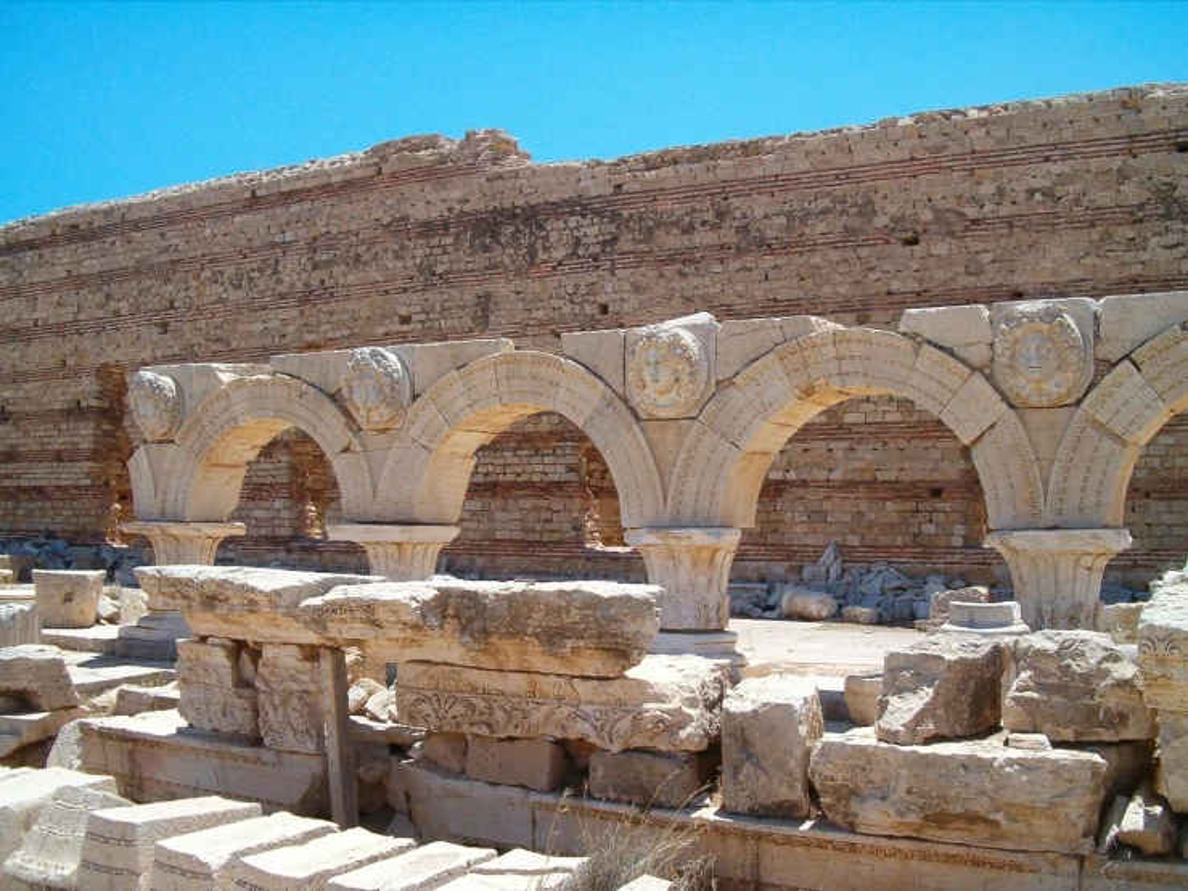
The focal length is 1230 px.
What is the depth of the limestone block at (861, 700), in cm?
657.8
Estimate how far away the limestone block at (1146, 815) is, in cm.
452.0
